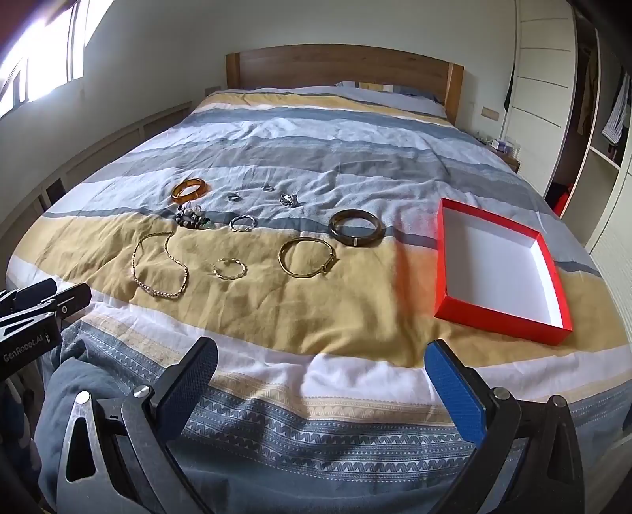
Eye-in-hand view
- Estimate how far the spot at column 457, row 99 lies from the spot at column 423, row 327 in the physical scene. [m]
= 1.949
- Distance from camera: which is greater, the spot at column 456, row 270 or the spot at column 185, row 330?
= spot at column 456, row 270
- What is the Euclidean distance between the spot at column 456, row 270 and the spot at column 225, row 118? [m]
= 1.246
